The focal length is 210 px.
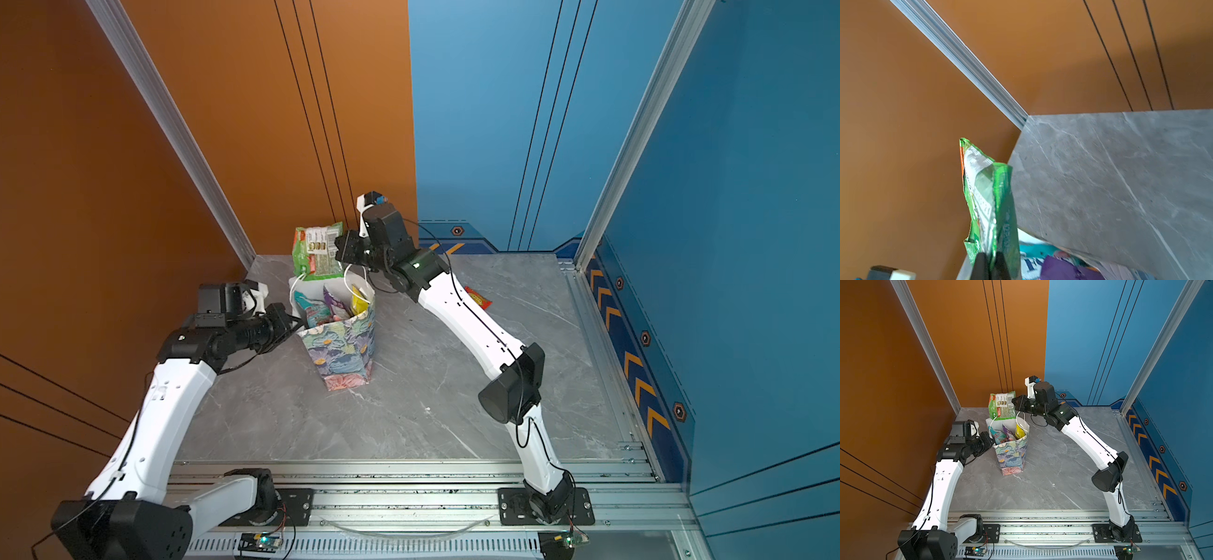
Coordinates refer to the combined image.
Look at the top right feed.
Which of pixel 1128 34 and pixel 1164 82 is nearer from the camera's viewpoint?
pixel 1128 34

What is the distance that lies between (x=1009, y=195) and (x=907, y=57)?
0.52m

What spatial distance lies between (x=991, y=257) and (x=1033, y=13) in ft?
1.38

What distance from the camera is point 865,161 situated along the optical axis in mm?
419

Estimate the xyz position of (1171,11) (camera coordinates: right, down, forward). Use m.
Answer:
(0.197, -0.168, 0.339)

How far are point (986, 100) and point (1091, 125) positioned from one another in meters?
0.32

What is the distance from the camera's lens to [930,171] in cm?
53.4

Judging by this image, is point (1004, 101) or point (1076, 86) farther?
point (1004, 101)

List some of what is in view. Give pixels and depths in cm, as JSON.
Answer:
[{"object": "green snack packet", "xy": [989, 201], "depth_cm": 9.1}, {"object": "teal packet", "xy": [1031, 273], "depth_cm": 25.1}]

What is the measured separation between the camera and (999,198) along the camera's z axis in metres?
0.09

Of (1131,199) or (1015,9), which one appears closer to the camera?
(1015,9)

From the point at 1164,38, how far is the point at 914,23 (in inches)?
20.27

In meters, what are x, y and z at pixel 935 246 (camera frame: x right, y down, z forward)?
(-0.263, 0.284, 0.554)

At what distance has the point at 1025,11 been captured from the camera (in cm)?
41.1

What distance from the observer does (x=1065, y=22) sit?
40.4 cm

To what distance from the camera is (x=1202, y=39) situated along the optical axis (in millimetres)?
359

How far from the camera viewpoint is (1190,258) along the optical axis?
0.36 m

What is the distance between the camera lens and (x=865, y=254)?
42.5 cm
